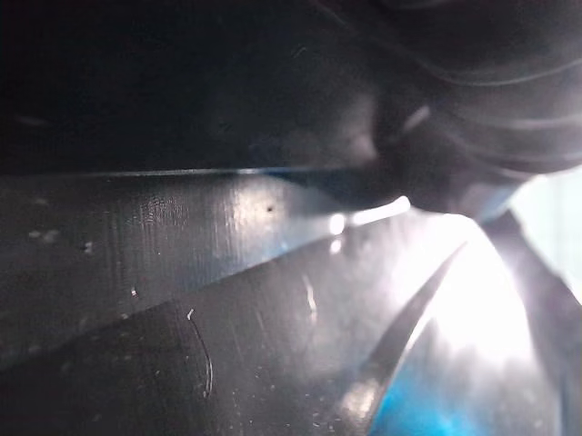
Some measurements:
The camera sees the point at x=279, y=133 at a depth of 10.2 centimeters.
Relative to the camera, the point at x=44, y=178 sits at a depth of 6.6 centimeters.
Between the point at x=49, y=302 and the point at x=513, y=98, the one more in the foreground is the point at x=49, y=302.
